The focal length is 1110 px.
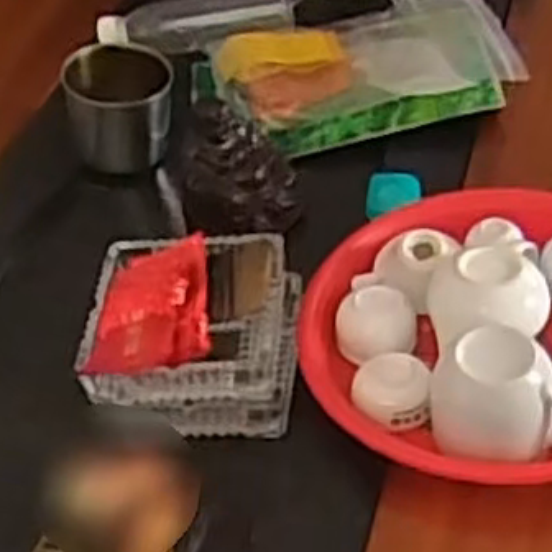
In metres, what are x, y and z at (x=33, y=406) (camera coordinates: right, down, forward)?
(-0.157, 0.084, 0.742)

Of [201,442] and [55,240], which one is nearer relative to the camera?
[201,442]

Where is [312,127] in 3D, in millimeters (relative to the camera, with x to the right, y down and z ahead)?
(31, -123, 917)

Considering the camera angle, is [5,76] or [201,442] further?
[5,76]

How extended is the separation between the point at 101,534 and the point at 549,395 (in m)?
0.27

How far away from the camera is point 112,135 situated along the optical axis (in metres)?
0.92

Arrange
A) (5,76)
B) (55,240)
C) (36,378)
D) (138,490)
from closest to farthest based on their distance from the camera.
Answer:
(138,490) → (36,378) → (55,240) → (5,76)

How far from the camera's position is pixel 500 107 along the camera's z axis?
2.936 ft

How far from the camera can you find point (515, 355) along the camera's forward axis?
0.62 m

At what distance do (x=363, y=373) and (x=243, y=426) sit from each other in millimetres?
81

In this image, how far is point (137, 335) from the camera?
689 millimetres

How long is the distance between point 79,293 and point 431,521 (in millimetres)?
325

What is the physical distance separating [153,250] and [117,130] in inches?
7.95

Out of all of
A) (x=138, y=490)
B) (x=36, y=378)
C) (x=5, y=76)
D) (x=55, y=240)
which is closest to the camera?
(x=138, y=490)

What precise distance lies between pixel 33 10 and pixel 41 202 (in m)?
0.34

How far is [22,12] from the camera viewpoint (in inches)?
44.18

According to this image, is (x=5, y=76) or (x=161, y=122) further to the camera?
(x=5, y=76)

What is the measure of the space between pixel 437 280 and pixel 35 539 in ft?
0.95

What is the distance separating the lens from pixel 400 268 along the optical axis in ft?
2.46

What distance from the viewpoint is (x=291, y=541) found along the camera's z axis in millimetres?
652

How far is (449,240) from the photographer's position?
0.76 meters

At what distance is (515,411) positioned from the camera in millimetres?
634

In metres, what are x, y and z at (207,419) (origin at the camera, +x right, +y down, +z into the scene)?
(-0.042, 0.089, 0.702)
